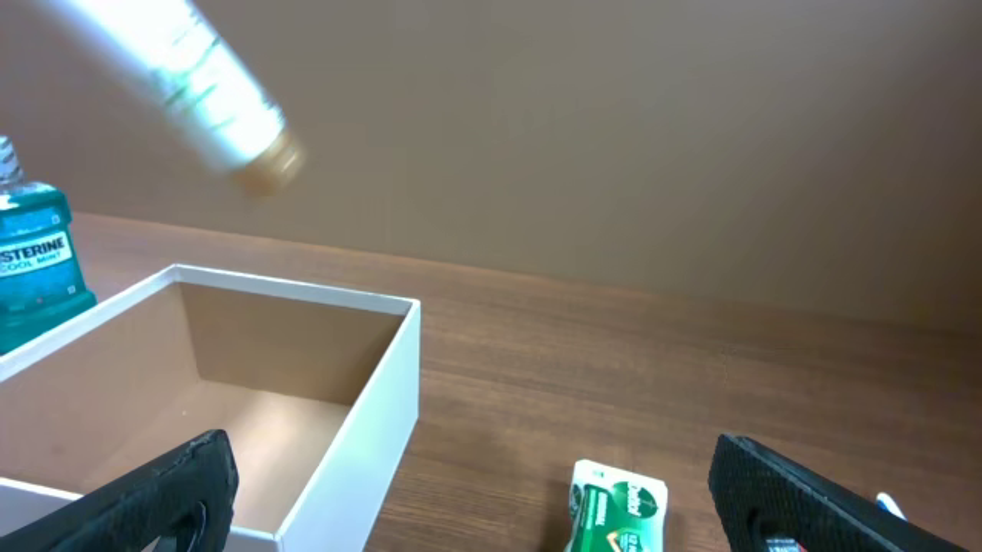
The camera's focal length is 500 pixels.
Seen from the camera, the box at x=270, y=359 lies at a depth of 38 centimeters.
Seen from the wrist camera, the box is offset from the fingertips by 17 centimeters to the left.
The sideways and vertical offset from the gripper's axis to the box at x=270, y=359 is 17 centimeters to the left and 14 centimeters down.
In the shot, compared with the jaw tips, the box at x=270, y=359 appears higher.
